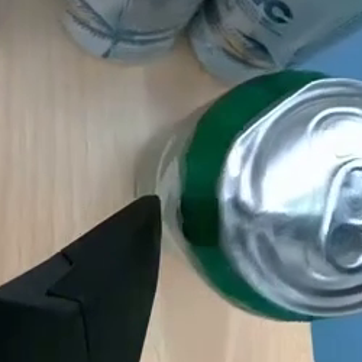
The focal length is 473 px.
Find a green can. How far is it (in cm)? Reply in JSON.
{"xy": [309, 216], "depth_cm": 10.1}
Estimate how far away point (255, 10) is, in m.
0.16
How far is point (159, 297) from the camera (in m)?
0.20
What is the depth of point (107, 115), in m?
0.20
